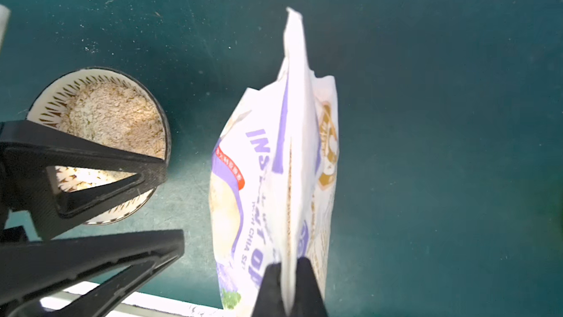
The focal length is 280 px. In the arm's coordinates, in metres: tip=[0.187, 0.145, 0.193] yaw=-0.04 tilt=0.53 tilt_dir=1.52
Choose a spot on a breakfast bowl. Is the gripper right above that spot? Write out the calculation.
Breakfast bowl: pixel (44, 112)
Going straight down, the gripper lands at: (277, 192)
Error right in the picture ~ -0.188 m
Error up in the picture ~ 0.067 m
Picture right, in the arm's axes = (cos(yaw), sin(yaw)) = (cos(-0.04), sin(-0.04)) = (0.999, -0.040)
Picture up, in the arm's axes = (-sin(yaw), cos(yaw)) = (0.040, 0.999)
Move = error right * picture right + error up * picture up = -0.188 * (0.999, -0.040) + 0.067 * (0.040, 0.999) = (-0.185, 0.074) m
New position = tip + move = (0.187, 0.145) + (-0.185, 0.074) = (0.002, 0.219) m
Length of the move = sqrt((-0.185)**2 + 0.074**2) = 0.199 m
Lined up (within 0.02 m)? 0.199 >= 0.02, so no
